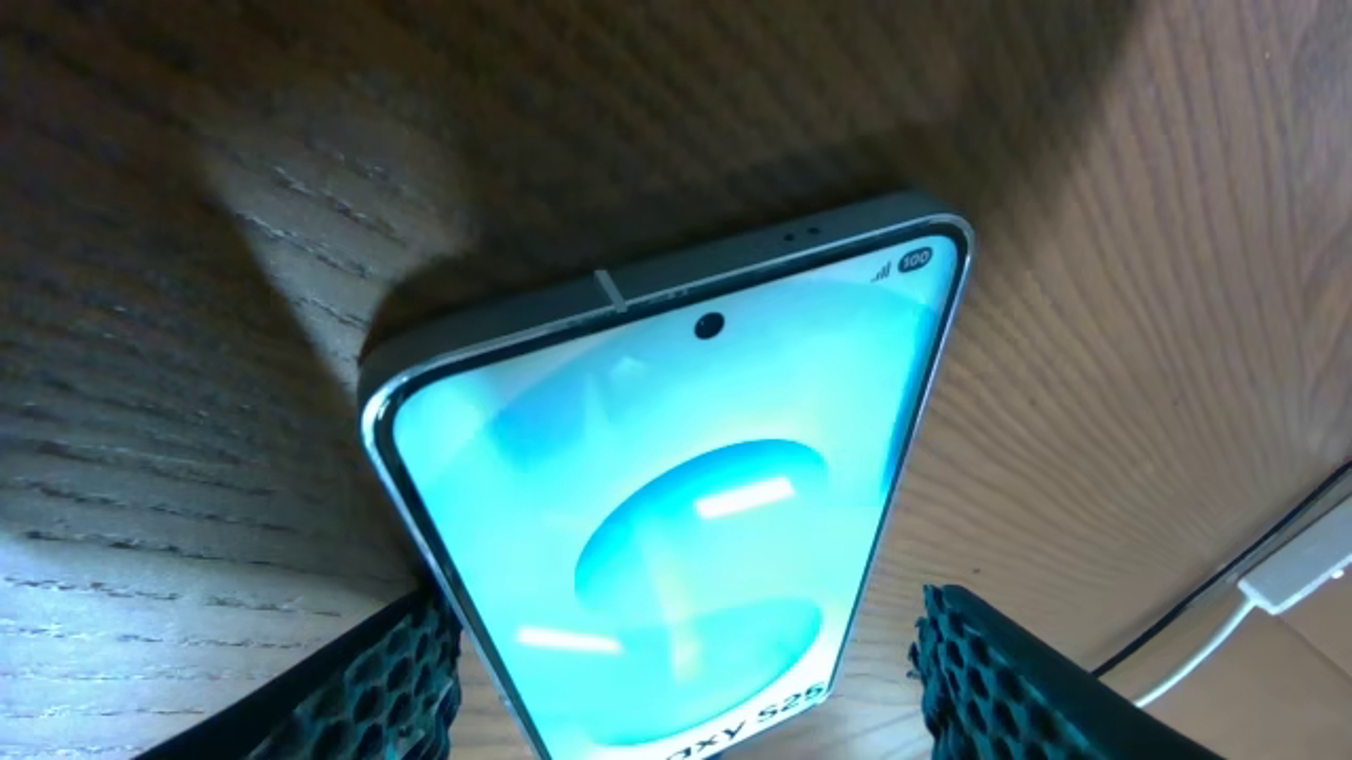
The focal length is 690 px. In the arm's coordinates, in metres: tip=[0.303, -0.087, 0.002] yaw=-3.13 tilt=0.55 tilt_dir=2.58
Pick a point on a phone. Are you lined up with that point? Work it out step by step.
Phone: at (641, 425)
Going straight down, the gripper lands at: (653, 583)
Offset right in the picture ≈ -0.002 m
Offset up in the picture ≈ 0.034 m
Picture right, in the arm's axes = (cos(yaw), sin(yaw)) = (cos(-3.13), sin(-3.13)) = (-1.000, -0.012)
Picture up, in the arm's axes = (-sin(yaw), cos(yaw)) = (0.012, -1.000)
Move = offset right × picture right + offset up × picture up = -0.002 × (-1.000, -0.012) + 0.034 × (0.012, -1.000) = (0.002, -0.034) m
Target = tip + move = (0.303, -0.087) + (0.002, -0.034) = (0.305, -0.121) m
Length of the move = √(0.002² + (-0.034)²) = 0.034 m
Lined up (within 0.02 m)? 0.034 ≥ 0.02, so no
